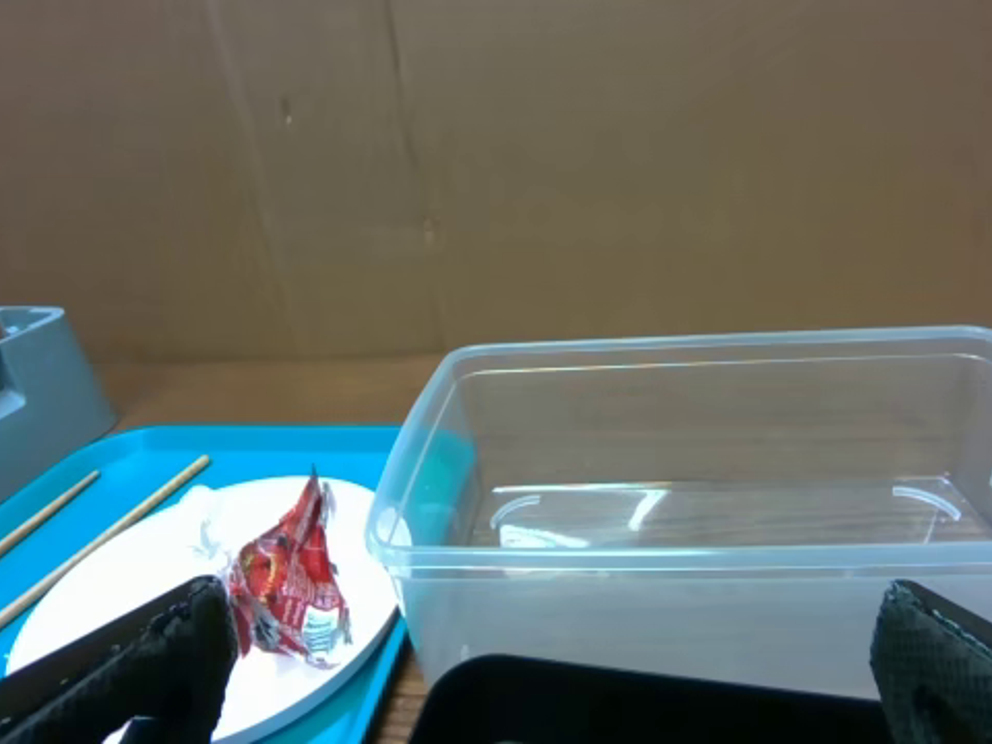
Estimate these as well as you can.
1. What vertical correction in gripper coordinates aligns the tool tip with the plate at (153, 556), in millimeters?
It's 182 mm down in the gripper's frame.
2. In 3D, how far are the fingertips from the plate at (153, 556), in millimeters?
367 mm in a straight line.
